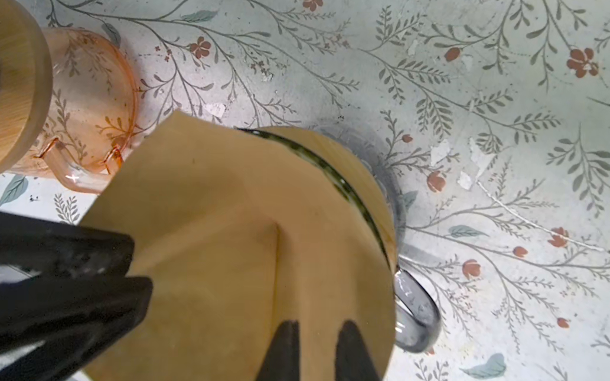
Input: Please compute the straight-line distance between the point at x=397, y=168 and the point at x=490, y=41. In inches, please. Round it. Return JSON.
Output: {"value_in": 4}
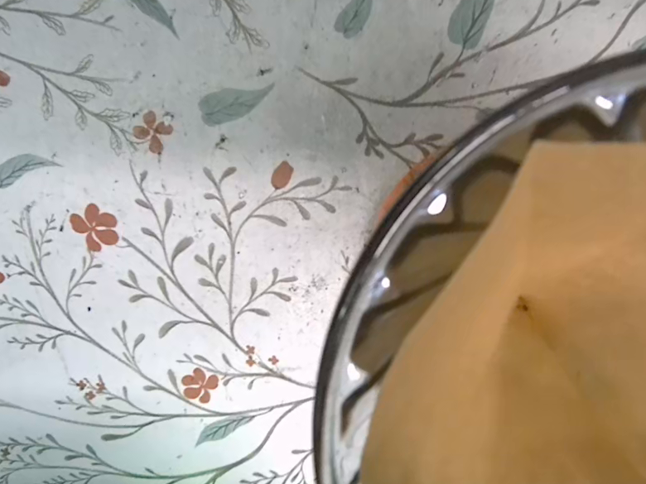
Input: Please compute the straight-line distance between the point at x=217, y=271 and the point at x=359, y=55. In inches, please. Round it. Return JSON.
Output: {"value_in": 4}
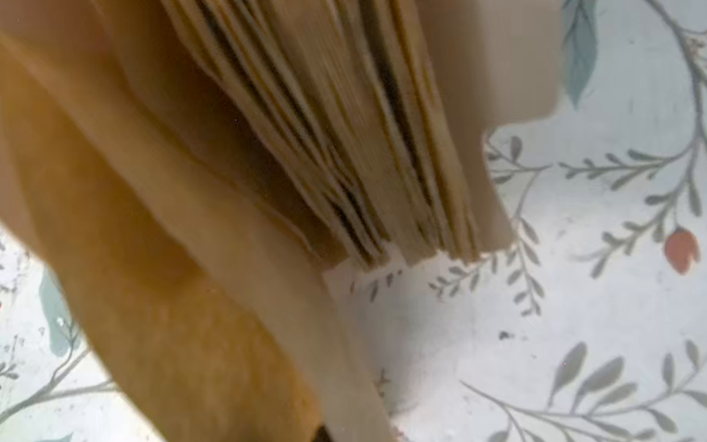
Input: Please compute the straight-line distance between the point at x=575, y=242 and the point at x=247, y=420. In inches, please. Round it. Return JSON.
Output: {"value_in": 4}
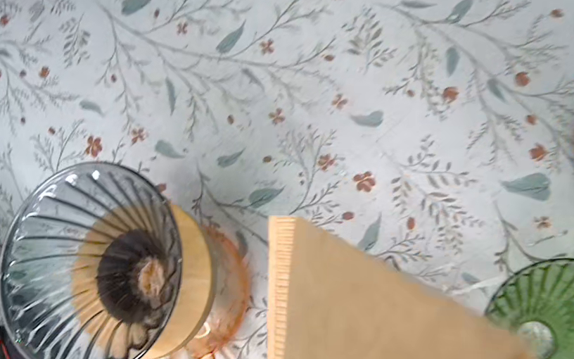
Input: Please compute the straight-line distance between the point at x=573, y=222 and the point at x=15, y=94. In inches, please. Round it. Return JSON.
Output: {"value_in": 20}
